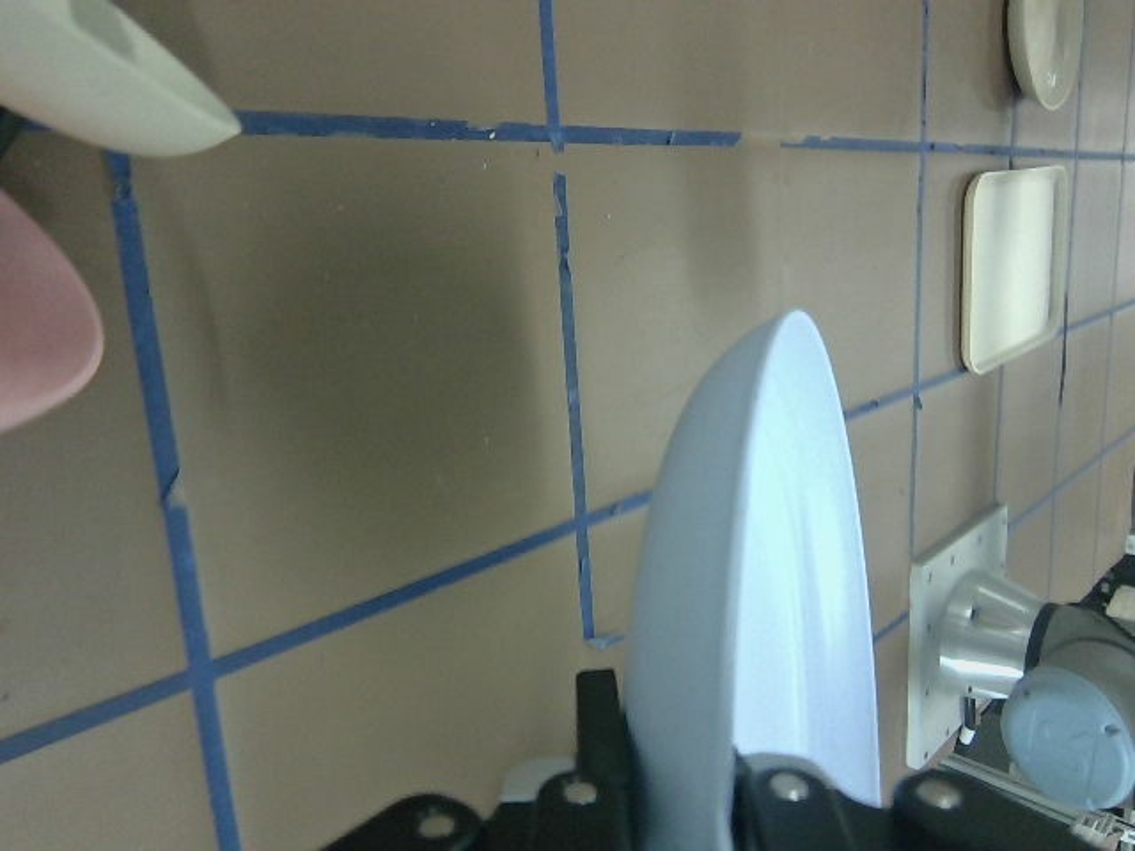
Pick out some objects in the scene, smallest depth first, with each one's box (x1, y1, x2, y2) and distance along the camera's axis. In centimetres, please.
- white round plate: [626, 312, 880, 851], 20.9 cm
- pink bowl: [0, 191, 103, 433], 25.1 cm
- white round plate: [1007, 0, 1084, 110], 97.9 cm
- white rectangular tray: [961, 165, 1069, 374], 98.8 cm

